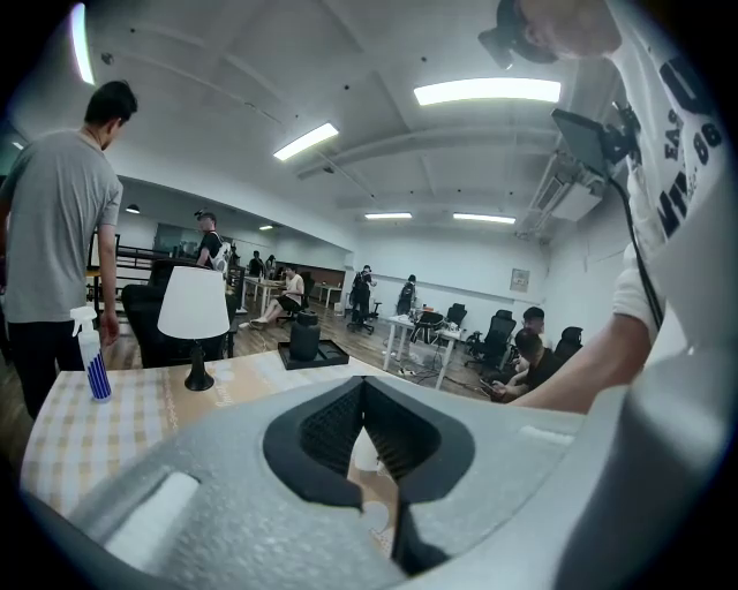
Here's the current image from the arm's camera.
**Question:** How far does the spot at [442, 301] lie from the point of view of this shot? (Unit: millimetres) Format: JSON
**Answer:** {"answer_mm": 4531}

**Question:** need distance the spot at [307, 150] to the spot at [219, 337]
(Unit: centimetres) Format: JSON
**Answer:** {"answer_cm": 368.5}

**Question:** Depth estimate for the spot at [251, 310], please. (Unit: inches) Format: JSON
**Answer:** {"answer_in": 139.9}

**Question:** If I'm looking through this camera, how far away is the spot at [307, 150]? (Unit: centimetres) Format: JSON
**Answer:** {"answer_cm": 277.3}

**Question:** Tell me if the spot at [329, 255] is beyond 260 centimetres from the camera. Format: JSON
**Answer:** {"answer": true}

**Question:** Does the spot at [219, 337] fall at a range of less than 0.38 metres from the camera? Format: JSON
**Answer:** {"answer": false}

